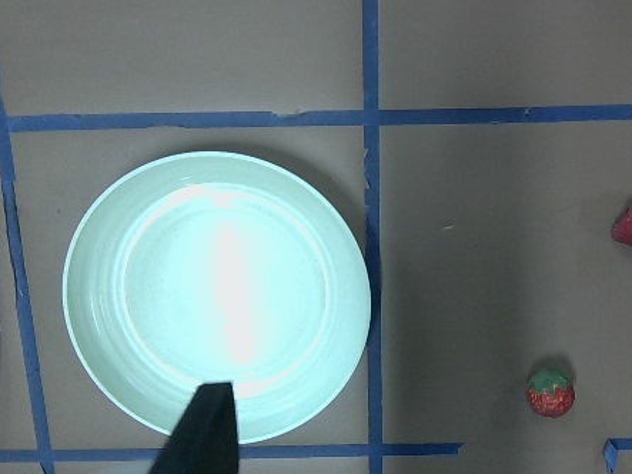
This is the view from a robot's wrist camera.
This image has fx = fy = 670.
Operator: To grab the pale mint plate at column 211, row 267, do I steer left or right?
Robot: Left
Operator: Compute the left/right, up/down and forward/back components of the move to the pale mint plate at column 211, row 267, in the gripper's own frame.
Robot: Left 13.4 cm; down 4.0 cm; forward 27.9 cm
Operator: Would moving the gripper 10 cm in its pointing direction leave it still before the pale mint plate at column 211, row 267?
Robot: Yes
